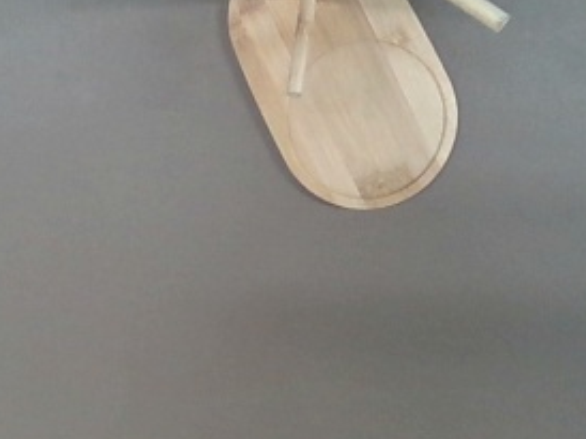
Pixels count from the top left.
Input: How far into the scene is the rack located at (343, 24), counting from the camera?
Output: 633 millimeters.
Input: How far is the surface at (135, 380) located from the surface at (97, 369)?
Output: 32 millimeters.
